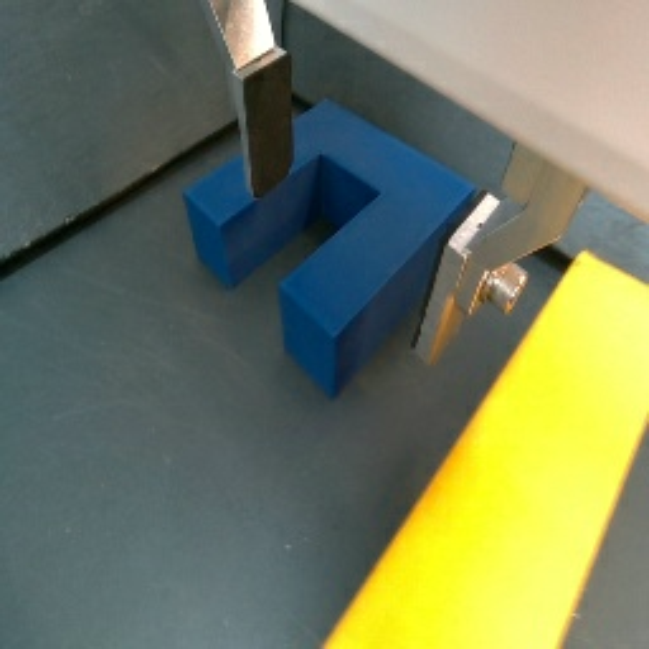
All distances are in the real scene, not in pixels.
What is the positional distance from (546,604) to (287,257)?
6.16 inches

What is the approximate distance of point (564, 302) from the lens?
140 millimetres

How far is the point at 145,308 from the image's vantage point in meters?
0.192

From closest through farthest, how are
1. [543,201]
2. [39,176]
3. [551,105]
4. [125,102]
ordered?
[551,105], [543,201], [39,176], [125,102]

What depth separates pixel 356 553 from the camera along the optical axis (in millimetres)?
133

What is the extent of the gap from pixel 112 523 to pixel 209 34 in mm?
232

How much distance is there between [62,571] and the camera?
0.430 ft

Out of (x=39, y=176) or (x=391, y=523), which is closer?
(x=391, y=523)

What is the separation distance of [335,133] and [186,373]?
123 millimetres

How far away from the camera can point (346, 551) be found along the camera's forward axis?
134 millimetres

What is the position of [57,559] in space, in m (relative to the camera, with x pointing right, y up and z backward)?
(-0.088, -0.059, -0.133)

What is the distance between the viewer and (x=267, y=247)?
0.205 meters

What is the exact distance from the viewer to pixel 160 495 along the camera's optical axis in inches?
5.68

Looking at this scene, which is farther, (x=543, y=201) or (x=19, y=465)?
(x=19, y=465)

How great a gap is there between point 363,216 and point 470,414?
0.078 m

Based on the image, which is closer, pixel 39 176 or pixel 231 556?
pixel 231 556

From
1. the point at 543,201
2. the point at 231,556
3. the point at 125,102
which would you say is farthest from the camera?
the point at 125,102

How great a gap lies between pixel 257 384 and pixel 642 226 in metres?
0.184

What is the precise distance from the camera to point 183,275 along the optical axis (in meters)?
0.203

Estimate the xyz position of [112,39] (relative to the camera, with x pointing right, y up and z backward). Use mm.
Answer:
(-118, 126, -228)

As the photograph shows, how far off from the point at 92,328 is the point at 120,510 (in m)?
0.075

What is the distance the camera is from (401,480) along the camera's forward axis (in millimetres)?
146

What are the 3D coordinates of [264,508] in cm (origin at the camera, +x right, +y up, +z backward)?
(-1.9, -4.8, -14.1)
